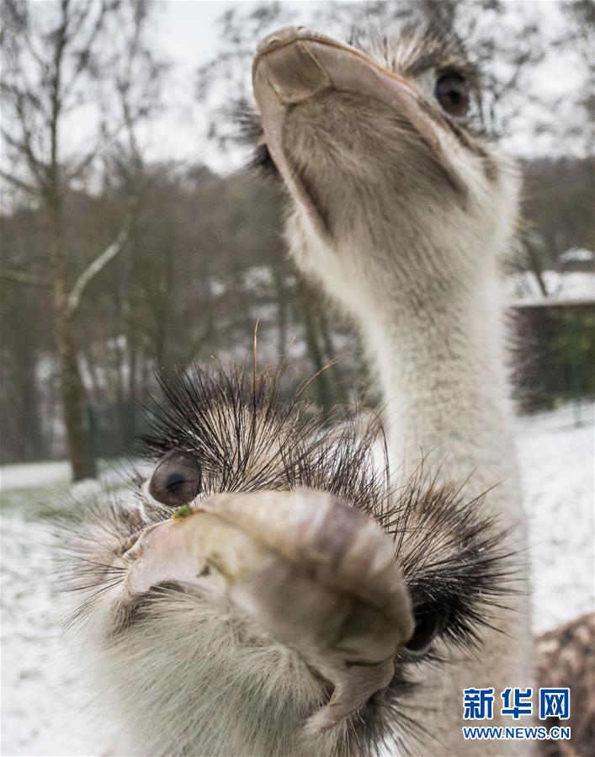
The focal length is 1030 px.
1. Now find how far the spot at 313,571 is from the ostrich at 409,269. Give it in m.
0.334 meters
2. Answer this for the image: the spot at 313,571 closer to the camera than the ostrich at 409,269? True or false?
true
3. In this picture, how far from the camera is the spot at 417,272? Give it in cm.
Approximately 61.1 centimeters.
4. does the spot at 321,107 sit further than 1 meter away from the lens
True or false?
false
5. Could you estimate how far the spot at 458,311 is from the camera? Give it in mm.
The spot at 458,311 sits about 617 millimeters away.
